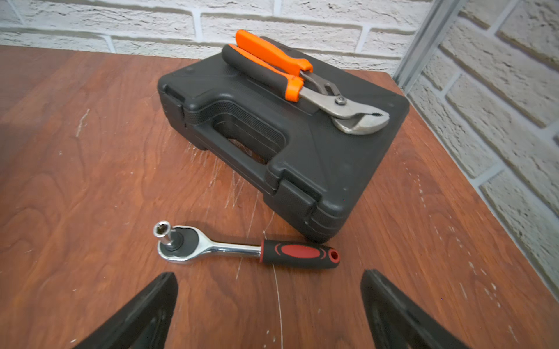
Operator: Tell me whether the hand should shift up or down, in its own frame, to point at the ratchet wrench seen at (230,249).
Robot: The gripper should go down.
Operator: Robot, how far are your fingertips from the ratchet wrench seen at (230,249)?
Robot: 6.9 centimeters away.
